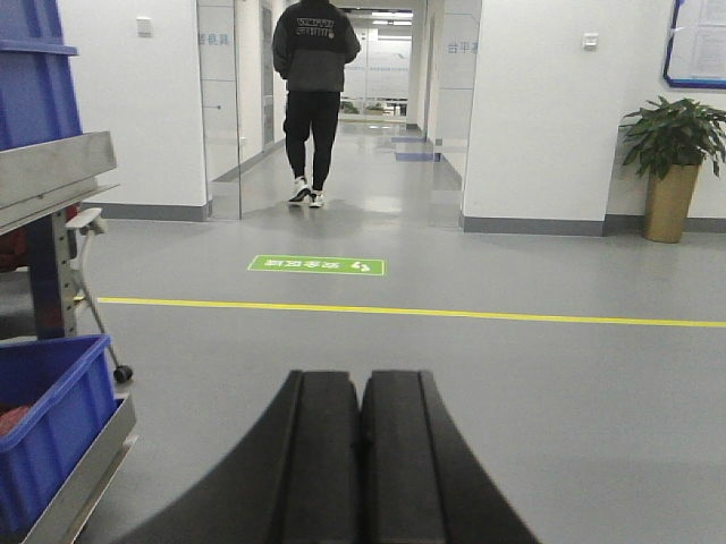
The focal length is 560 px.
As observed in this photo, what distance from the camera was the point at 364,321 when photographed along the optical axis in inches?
92.52

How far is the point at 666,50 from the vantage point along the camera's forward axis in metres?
3.65

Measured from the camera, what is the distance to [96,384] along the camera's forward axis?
1.02 m

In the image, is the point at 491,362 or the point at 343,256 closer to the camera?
the point at 491,362

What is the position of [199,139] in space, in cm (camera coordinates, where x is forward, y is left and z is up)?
(368.8, 101.8, 71.3)

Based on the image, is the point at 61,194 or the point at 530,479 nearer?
the point at 61,194

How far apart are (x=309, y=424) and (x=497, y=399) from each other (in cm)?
183.0

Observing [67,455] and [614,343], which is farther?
[614,343]

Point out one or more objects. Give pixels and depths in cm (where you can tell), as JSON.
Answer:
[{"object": "metal cart", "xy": [57, 175], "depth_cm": 84.0}, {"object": "person", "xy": [312, 92]}]

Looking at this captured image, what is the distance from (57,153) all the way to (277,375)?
122.8 centimetres

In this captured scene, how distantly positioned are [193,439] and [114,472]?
531 millimetres

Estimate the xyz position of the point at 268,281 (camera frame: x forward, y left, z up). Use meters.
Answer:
(2.765, 0.420, -0.172)

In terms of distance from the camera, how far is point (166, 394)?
178.2cm

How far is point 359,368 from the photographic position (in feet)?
6.45

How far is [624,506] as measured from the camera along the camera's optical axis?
1.37 meters

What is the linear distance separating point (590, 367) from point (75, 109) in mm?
1838

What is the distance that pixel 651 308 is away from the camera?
8.428ft

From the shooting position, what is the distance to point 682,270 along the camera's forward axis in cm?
310.8
